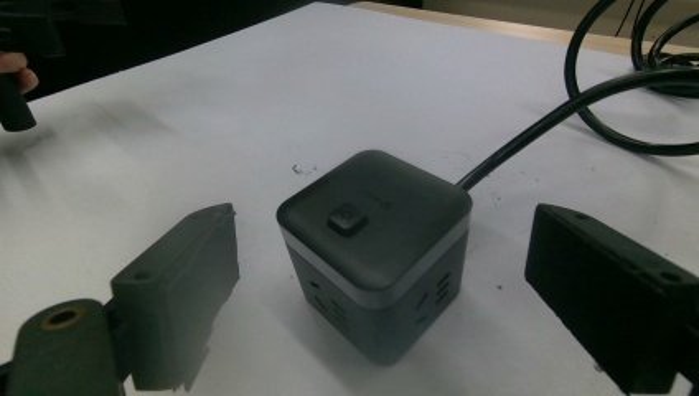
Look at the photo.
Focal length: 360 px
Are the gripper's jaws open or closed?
The gripper's jaws are open.
Which is closer to where the photo was taken from, the spot at x=53, y=103 or the spot at x=63, y=287? Answer in a sentence.
The nearer one is the spot at x=63, y=287.
Tell me how far into the scene the spot at x=581, y=142 sits, measured from the camera. I need it in cm. Answer in a sentence.
It's 24 cm away.
Give me the range from the camera to the cube located at x=375, y=240. I need it in cm. Tell me briefly.
Roughly 12 cm from the viewpoint.
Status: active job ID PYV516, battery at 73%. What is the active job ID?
The active job ID is PYV516.
I'd like the distance from the camera to the spot at x=414, y=286. I need it in cm. Tell me briefly.
12 cm, roughly.
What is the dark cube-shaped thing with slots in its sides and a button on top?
A cube power strip.
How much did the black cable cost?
I can't tell the cable's price from the photo.
